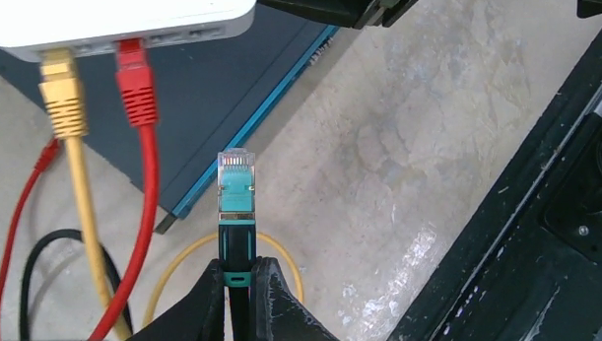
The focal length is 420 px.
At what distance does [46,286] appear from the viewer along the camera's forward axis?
34.2cm

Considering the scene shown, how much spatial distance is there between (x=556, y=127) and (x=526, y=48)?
86 mm

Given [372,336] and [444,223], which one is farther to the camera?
[444,223]

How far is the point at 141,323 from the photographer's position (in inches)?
13.71

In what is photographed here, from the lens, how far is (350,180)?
1.313ft

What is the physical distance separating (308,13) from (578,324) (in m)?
0.382

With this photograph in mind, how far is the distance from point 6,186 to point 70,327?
137mm

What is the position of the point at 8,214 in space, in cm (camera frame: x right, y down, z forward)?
(-25.8, 3.8, 35.0)

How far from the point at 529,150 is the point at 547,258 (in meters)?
0.106

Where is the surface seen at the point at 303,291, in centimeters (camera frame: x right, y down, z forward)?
(0.2, 10.8, 37.3)

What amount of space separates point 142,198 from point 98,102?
0.090m

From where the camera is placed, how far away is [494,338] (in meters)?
0.384

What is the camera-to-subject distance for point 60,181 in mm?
362

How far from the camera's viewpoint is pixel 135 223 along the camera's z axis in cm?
36.4

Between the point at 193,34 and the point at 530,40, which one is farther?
the point at 530,40

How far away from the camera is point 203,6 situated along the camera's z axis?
15.9 centimetres

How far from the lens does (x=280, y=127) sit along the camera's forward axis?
40.1 centimetres

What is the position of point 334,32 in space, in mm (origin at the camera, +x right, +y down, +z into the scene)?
(30, -127, 400)

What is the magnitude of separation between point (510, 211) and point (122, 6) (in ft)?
1.270

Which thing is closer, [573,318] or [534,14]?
[573,318]

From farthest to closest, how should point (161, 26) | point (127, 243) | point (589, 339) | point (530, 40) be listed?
1. point (530, 40)
2. point (589, 339)
3. point (127, 243)
4. point (161, 26)

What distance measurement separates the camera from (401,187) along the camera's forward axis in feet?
1.331

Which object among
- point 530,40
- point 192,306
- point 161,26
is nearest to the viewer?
point 192,306
